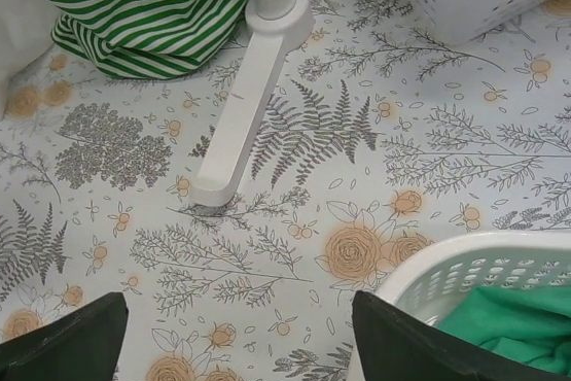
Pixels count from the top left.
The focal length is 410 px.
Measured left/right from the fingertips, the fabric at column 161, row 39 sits 7 centimetres to the left.
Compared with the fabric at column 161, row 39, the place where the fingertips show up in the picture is lower.
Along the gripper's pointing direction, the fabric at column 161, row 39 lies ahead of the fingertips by 28 centimetres.
